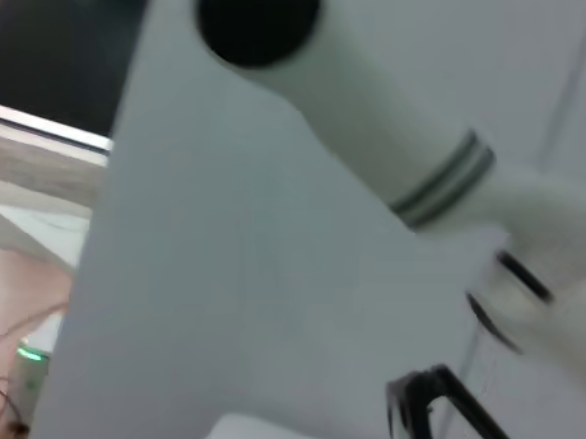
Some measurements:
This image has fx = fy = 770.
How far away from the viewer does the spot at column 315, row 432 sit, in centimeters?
73.0

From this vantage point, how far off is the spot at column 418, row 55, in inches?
27.2

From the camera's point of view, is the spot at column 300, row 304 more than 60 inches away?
no

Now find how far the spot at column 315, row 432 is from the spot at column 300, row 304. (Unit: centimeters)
12.1

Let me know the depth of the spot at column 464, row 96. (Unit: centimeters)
68.6

